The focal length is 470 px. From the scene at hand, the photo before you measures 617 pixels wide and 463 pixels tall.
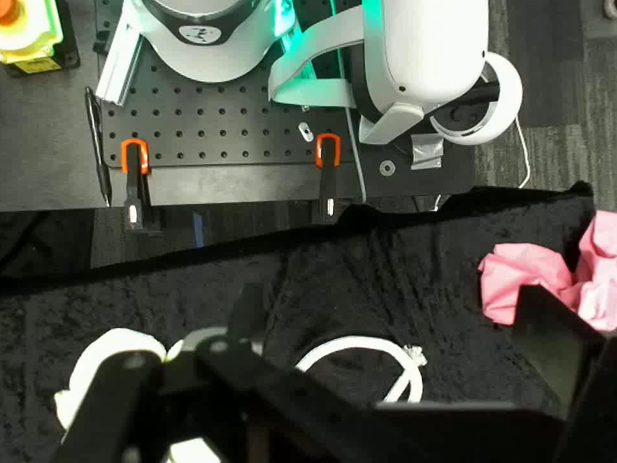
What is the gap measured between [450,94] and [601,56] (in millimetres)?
1566

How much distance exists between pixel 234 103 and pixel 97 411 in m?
0.51

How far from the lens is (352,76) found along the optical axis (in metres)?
0.48

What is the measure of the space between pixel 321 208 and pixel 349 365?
201 mm

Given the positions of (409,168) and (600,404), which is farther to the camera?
(409,168)

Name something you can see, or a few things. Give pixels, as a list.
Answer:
- pink shirt [522, 277]

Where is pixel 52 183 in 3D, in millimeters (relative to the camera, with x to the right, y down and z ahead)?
(-301, -56, 552)

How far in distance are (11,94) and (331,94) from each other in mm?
370

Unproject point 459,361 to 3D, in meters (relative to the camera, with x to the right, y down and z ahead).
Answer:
(0.193, 0.166, 0.606)

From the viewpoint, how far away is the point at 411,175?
0.59 meters

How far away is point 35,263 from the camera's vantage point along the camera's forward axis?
1428 millimetres

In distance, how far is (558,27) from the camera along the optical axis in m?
1.58

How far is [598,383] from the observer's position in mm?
93

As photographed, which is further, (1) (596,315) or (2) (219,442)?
(1) (596,315)

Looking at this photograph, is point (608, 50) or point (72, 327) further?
point (608, 50)

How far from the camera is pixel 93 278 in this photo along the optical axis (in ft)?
1.87

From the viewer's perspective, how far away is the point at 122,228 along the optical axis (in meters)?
1.51

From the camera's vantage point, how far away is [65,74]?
0.55m
